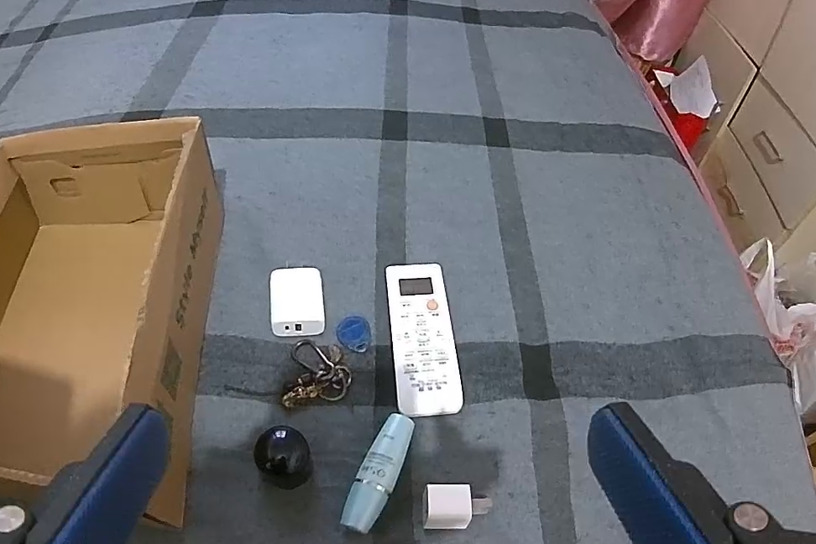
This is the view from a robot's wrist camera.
In a horizontally flipped print of this photo, which half, right or left, should you tell a friend to check for the part of the cardboard box located at (x=62, y=304)?
right
For the longest reach from an image edge to the cardboard box located at (x=62, y=304), should the arm enter from the left or right edge?
right
